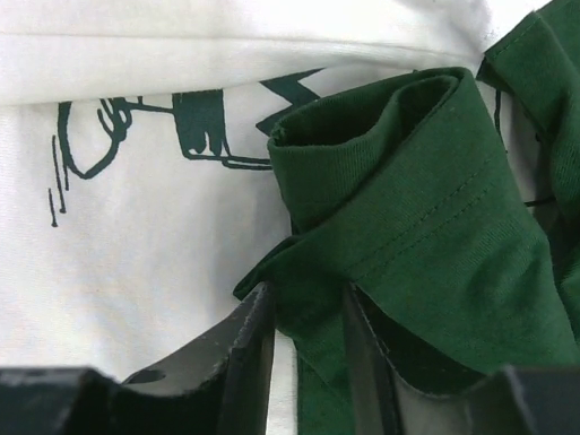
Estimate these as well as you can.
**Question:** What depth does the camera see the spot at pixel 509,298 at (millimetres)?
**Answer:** 130 mm

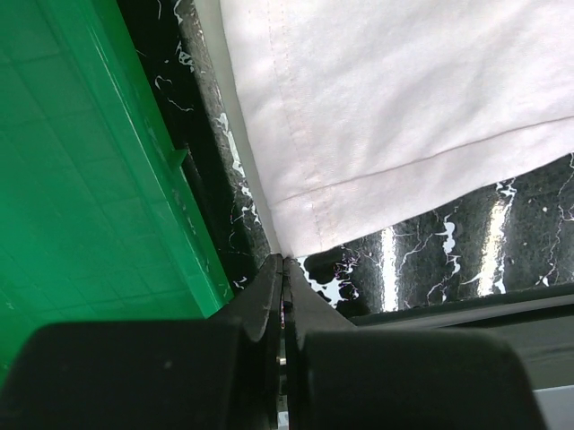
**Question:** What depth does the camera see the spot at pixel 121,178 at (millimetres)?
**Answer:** 202 mm

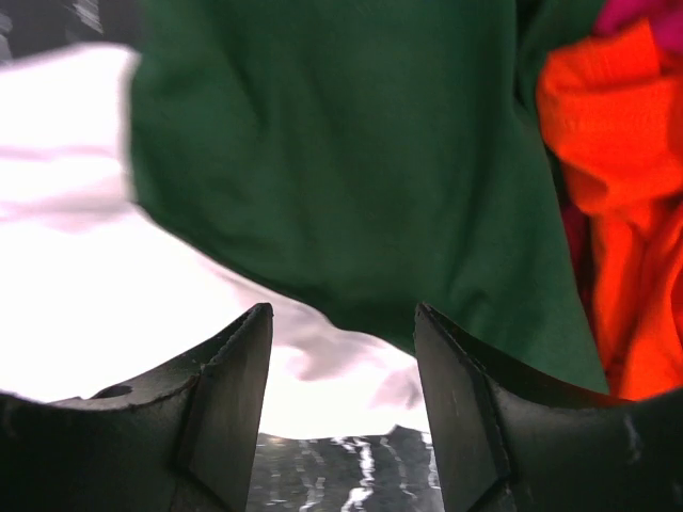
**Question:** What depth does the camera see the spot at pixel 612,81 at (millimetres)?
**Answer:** 160 mm

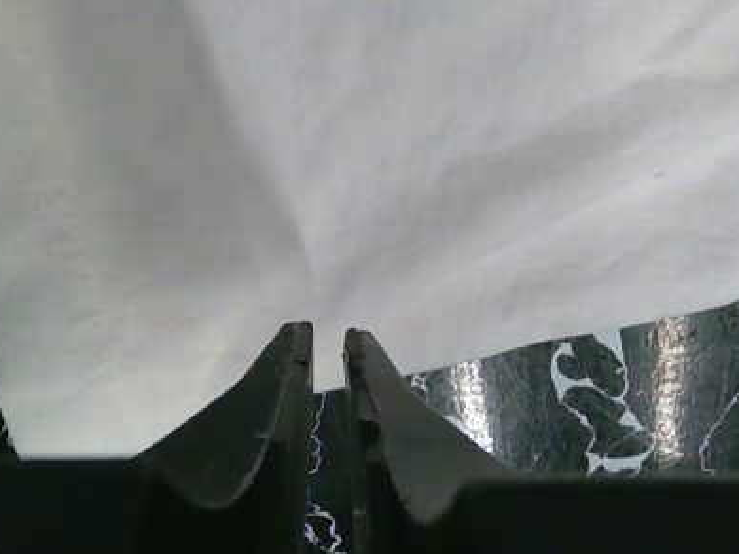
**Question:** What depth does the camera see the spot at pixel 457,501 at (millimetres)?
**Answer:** 42 mm

